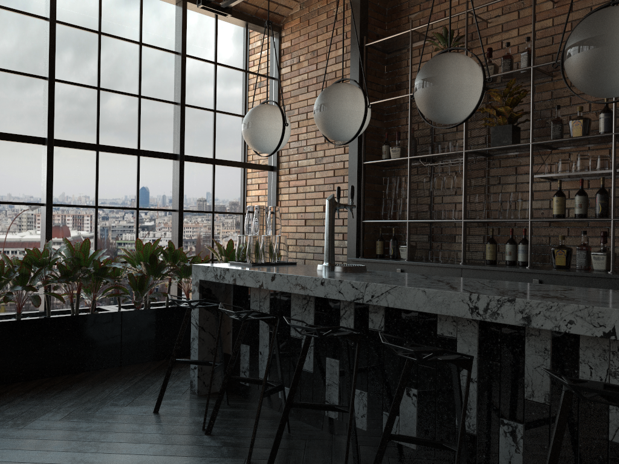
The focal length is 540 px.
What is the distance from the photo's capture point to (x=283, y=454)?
8.94 feet

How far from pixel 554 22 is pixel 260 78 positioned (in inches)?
122

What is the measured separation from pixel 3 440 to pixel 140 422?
698 millimetres

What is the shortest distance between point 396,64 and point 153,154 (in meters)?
2.57

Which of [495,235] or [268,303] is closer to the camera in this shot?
[268,303]

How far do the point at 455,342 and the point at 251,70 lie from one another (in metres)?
4.45

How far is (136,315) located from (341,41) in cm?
330

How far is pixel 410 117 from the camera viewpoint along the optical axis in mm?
4817

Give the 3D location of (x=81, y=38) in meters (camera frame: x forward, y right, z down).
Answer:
(4.75, -2.02, -1.71)

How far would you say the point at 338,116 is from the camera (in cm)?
301

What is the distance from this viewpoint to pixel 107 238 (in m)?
4.93

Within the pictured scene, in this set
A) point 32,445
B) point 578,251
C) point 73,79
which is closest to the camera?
point 32,445

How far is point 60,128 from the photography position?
4.64 metres

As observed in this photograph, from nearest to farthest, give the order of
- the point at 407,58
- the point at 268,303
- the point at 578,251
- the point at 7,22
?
the point at 268,303
the point at 578,251
the point at 7,22
the point at 407,58

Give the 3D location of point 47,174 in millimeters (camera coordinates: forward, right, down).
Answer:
(4499, -2199, -479)

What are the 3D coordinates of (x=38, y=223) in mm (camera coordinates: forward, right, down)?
(4531, -2292, -74)

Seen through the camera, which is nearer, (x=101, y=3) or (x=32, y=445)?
(x=32, y=445)

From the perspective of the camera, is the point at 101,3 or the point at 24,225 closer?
the point at 24,225

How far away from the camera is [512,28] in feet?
14.7

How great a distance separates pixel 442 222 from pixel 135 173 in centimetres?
288

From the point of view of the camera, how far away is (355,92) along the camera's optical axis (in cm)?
303

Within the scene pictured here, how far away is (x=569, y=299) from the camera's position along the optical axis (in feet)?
6.44

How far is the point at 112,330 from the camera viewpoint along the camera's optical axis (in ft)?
14.3
